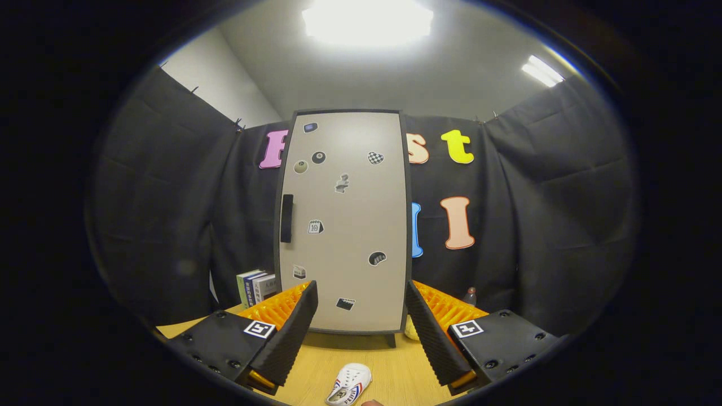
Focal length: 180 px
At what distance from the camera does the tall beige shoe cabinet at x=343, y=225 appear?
47.3 centimetres
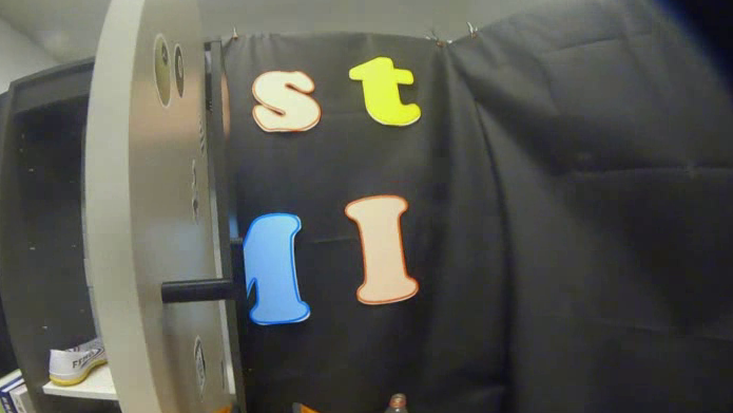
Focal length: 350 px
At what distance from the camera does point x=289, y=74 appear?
89.5 centimetres
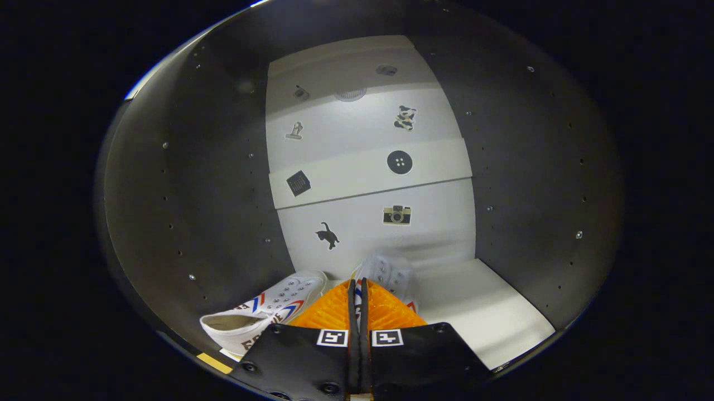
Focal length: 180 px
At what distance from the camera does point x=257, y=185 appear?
27.4 centimetres
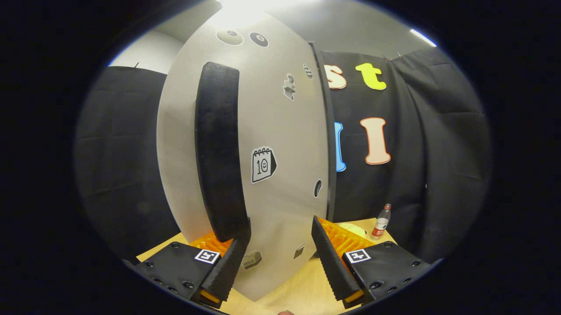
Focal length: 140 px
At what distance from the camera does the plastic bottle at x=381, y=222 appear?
47.2 centimetres
